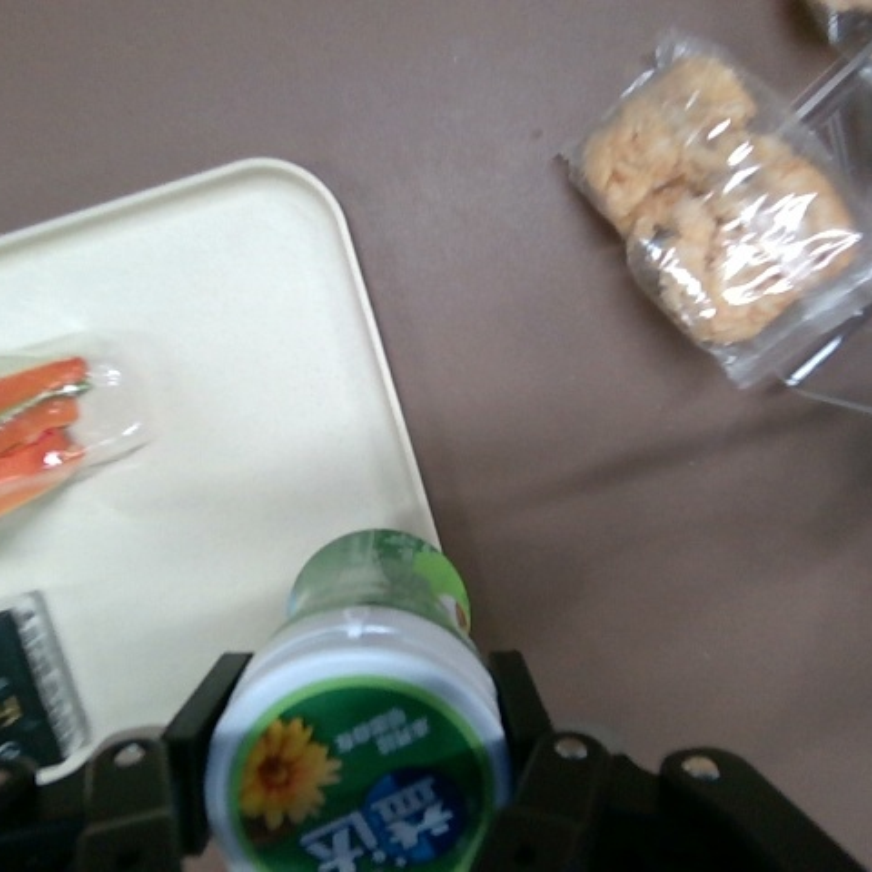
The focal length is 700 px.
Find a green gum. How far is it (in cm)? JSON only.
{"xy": [371, 729], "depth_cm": 11.9}
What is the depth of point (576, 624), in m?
0.311
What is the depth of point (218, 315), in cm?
29.2
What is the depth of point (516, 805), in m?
0.088
